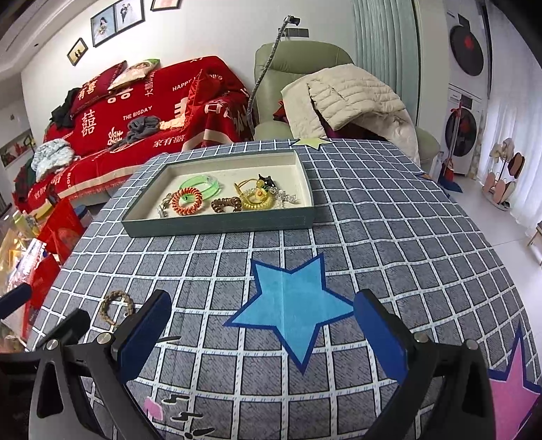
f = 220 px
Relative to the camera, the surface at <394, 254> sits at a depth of 24.1 centimetres.
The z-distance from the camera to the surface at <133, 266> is 25.4 centimetres.
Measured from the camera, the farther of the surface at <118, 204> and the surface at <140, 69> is the surface at <140, 69>.
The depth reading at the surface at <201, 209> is 34.1 centimetres.
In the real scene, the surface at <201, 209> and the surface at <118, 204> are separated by 22.9 centimetres, point to point.
